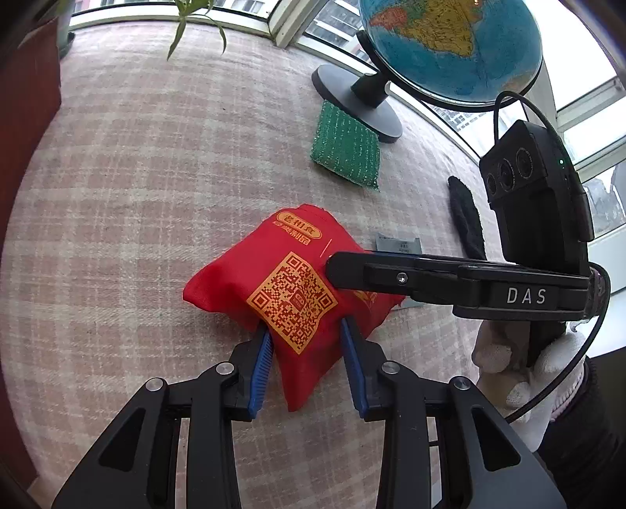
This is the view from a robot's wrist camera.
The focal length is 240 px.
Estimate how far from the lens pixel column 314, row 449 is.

~13.6 centimeters

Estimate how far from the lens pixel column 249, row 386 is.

~7.2 centimeters

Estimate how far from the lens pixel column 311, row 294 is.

~11.9 centimeters

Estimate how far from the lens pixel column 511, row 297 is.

~6.3 centimeters

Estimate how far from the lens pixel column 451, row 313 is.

~27.6 centimeters

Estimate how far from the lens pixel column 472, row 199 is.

~41.1 centimeters

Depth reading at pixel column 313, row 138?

~23.3 centimeters

